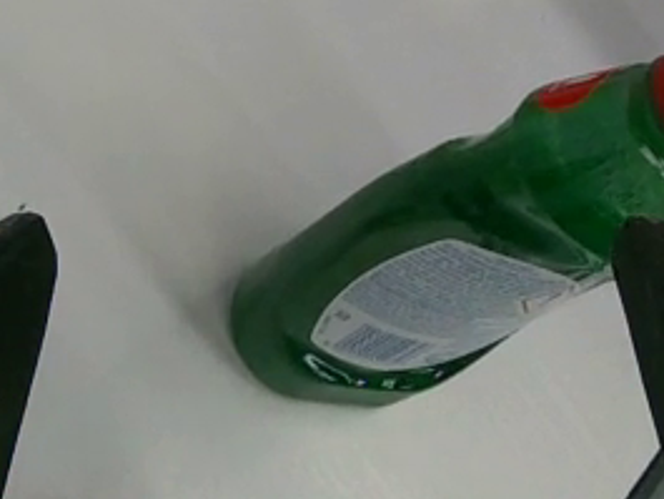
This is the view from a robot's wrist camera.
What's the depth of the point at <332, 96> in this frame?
Estimated at 41.0 cm.
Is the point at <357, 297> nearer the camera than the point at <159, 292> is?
Yep
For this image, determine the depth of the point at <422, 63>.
The camera is 44.5 cm from the point at <422, 63>.
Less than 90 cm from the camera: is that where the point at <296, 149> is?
Yep
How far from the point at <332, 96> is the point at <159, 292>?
Around 12.2 cm, point to point.
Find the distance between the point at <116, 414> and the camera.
Maybe 31.6 cm.
